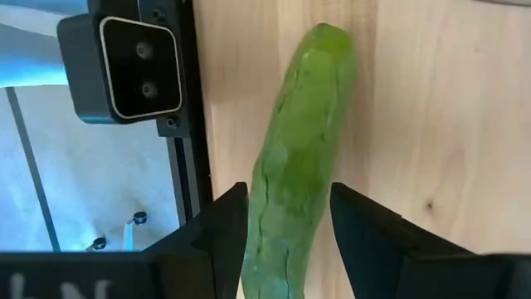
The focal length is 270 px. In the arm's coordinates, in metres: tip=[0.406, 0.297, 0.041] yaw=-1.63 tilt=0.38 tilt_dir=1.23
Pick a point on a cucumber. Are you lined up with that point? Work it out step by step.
Cucumber: at (303, 149)
Spot straight below the gripper: (291, 194)
Gap right in the picture ≈ 0.003 m
Gap up in the picture ≈ 0.018 m
Picture right, in the arm's axes = (cos(yaw), sin(yaw)) = (cos(-1.63), sin(-1.63)) = (-0.059, -0.998)
Picture up, in the arm's axes = (-sin(yaw), cos(yaw)) = (0.998, -0.059)
Move = gap right × picture right + gap up × picture up = 0.003 × (-0.059, -0.998) + 0.018 × (0.998, -0.059) = (0.018, -0.004) m
Target = tip + move = (0.406, 0.297) + (0.018, -0.004) = (0.424, 0.293) m
Length of the move = √(0.018² + (-0.004)²) = 0.018 m
Lined up (within 0.02 m)? 0.018 < 0.02, so yes
